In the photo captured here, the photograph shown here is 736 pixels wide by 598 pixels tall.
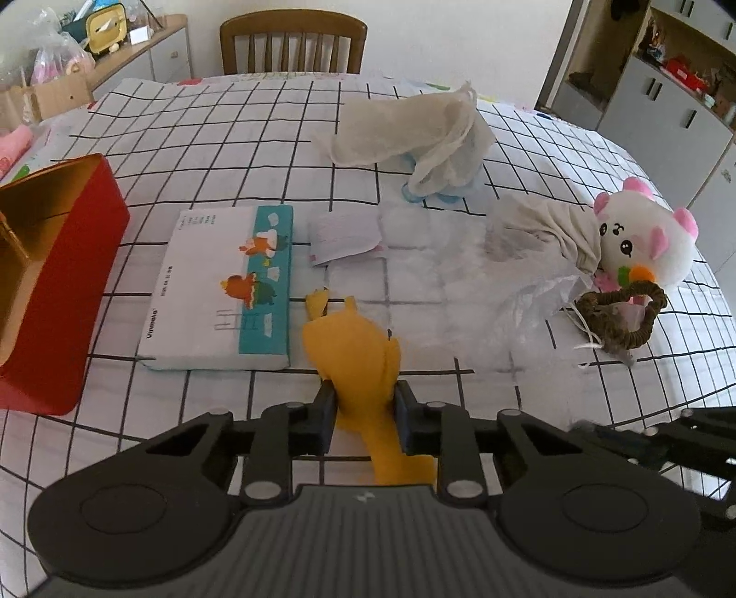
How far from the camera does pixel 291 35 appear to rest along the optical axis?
787 millimetres

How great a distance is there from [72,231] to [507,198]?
1.070 feet

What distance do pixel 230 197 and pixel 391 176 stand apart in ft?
0.457

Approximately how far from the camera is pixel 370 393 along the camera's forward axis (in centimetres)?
14.3

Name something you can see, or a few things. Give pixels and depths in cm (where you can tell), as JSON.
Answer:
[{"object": "wooden chair", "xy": [294, 22], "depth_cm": 72.6}, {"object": "clear plastic bag", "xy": [438, 276]}, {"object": "grey cloth", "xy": [551, 225], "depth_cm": 22.9}, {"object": "red box", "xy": [60, 295]}, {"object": "yellow plush duck", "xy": [350, 349], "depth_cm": 14.8}, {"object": "brown scrunchie", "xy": [621, 313], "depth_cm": 20.1}]

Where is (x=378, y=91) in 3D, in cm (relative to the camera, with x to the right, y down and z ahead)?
(1.9, -29.0, 40.0)

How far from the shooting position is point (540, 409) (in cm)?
18.3

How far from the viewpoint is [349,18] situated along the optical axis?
0.696 m

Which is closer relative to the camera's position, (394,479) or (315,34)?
(394,479)

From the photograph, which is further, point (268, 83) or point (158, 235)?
point (268, 83)

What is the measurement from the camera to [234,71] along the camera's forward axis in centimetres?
85.2

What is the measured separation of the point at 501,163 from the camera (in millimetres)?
333

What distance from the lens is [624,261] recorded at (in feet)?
0.725

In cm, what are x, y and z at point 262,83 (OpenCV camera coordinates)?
(-14.2, -31.3, 39.3)

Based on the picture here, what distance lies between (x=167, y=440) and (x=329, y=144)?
30.5 cm

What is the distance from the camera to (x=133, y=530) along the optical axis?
0.041 m

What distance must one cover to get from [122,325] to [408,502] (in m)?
0.210

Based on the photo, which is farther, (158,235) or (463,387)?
(158,235)
